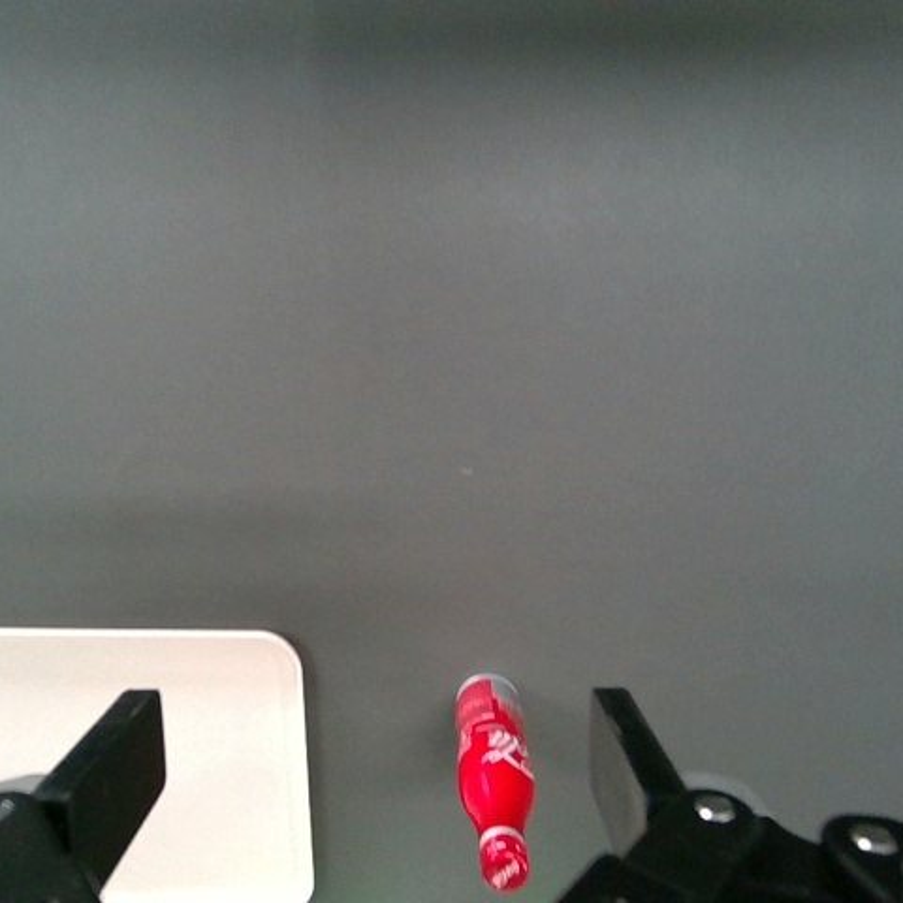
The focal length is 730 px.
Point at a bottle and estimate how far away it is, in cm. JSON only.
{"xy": [495, 781], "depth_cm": 47.1}
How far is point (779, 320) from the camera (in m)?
0.535
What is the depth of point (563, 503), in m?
0.564
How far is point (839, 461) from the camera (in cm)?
55.4
